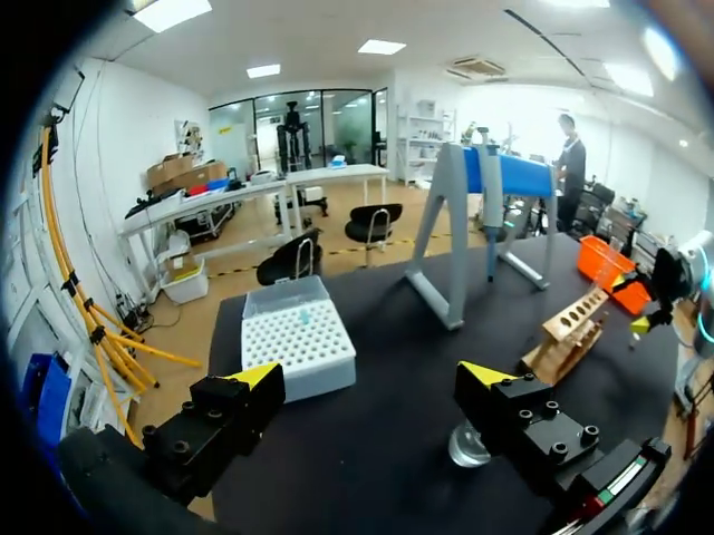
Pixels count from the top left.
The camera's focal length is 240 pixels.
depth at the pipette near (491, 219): 11.6 inches.
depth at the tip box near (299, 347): 10.0 inches.
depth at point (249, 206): 141.7 inches.
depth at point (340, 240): 94.6 inches.
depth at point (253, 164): 183.1 inches.
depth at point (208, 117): 137.5 inches.
